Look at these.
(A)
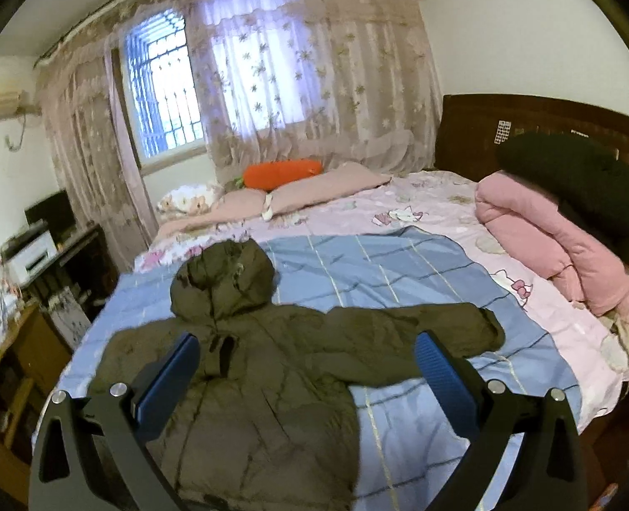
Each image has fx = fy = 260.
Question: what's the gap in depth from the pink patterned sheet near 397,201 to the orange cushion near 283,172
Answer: 35.1 cm.

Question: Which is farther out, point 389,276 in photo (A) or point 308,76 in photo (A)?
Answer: Point 308,76 in photo (A).

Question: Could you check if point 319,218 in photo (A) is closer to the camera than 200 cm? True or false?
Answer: True.

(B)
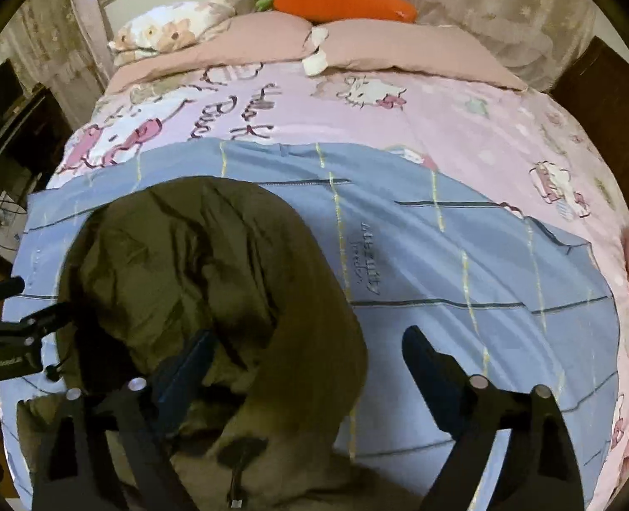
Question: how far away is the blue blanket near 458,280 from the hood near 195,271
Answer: 27.0 cm.

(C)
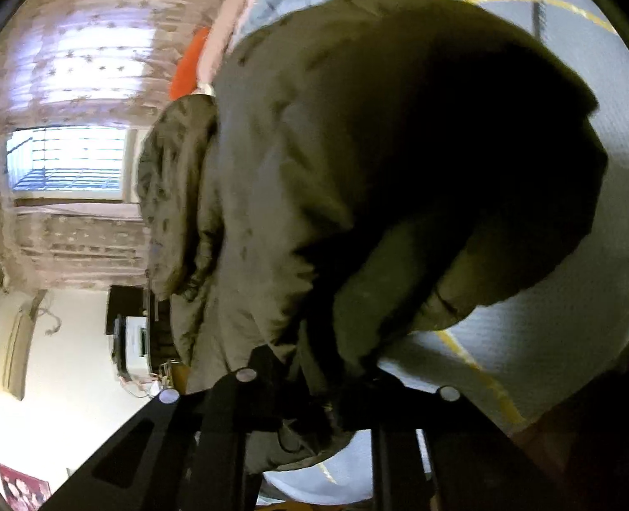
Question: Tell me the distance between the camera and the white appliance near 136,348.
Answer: 128.6 cm.

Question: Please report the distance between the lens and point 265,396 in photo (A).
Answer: 40.4 cm.

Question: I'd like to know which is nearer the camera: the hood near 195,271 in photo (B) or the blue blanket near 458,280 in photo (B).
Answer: The hood.

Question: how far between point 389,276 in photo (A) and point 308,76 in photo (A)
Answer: 136.2 cm.

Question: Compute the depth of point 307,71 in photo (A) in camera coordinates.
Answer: 130.7 cm.

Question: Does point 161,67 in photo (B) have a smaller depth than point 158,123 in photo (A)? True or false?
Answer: True.

